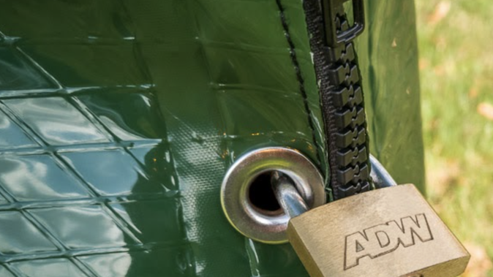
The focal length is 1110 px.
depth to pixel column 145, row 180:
26.9 cm
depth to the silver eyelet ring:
26.9 cm
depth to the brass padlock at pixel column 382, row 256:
26.3 cm
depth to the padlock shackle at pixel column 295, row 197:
27.1 cm
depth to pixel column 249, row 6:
25.0 cm
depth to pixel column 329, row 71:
25.0 cm
